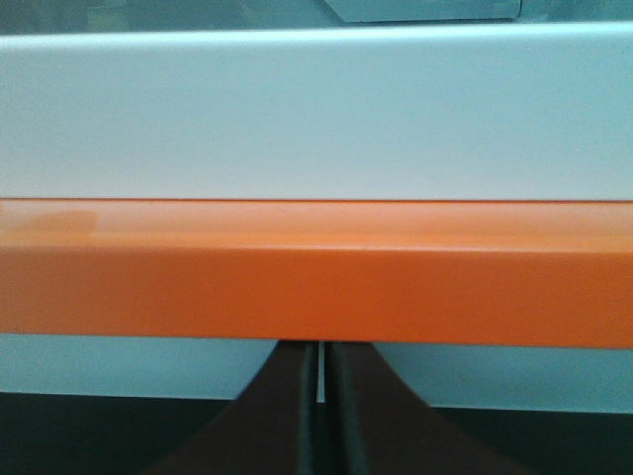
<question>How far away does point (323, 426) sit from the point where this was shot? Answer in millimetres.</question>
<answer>186 mm</answer>
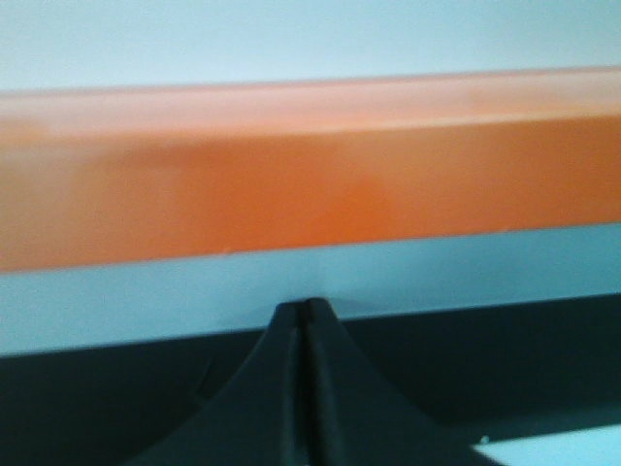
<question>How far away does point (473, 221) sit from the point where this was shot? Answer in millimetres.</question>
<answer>83 mm</answer>
